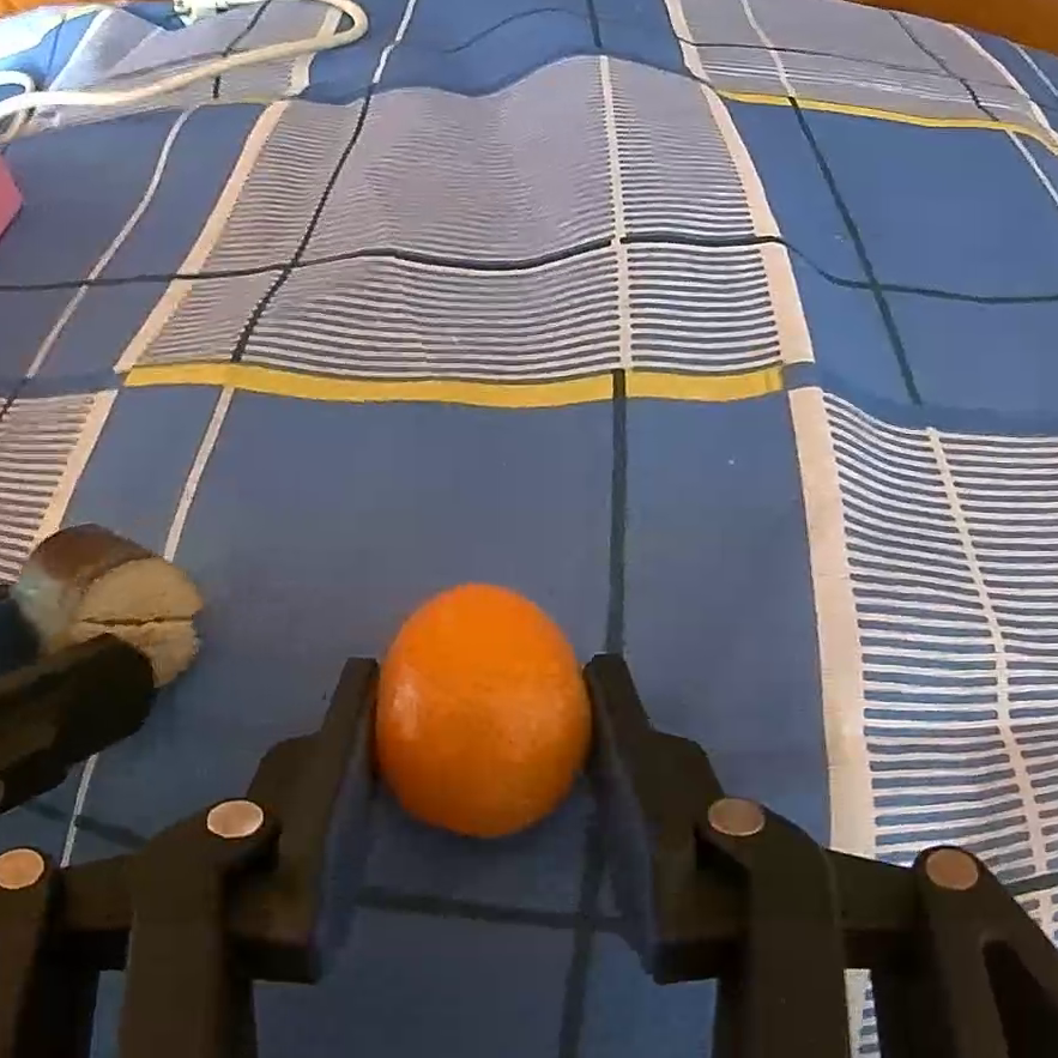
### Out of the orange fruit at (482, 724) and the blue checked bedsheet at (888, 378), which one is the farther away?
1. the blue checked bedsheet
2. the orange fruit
1. the blue checked bedsheet

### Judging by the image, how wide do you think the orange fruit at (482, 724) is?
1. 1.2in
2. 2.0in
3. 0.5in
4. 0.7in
1. 1.2in

